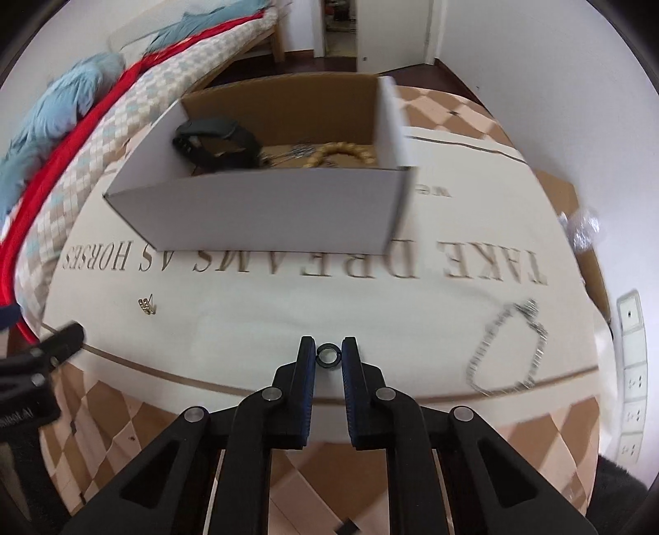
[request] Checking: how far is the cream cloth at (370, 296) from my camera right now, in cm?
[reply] 14.8cm
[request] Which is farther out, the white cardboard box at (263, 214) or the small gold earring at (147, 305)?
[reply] The small gold earring
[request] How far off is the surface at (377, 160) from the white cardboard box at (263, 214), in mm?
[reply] 112mm
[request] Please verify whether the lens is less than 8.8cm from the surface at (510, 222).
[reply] No
